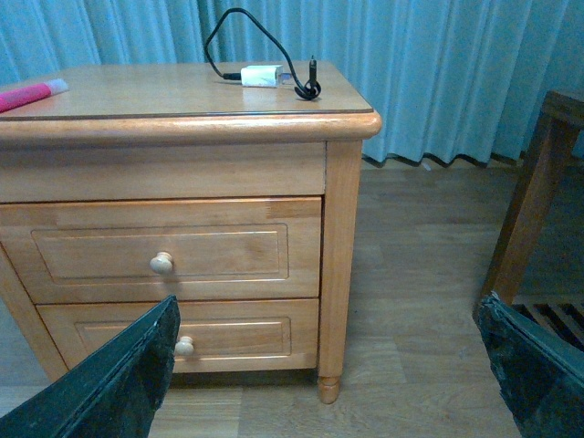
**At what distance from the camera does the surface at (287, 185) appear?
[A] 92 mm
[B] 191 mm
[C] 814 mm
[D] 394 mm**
[D] 394 mm

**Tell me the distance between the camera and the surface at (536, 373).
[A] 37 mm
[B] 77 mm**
[B] 77 mm

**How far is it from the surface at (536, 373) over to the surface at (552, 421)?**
9 mm

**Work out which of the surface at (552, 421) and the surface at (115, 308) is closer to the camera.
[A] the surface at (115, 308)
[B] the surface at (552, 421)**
[B] the surface at (552, 421)

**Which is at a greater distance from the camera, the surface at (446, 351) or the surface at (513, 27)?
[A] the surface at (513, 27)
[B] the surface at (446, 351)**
[A] the surface at (513, 27)

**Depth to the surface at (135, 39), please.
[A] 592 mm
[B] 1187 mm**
[B] 1187 mm

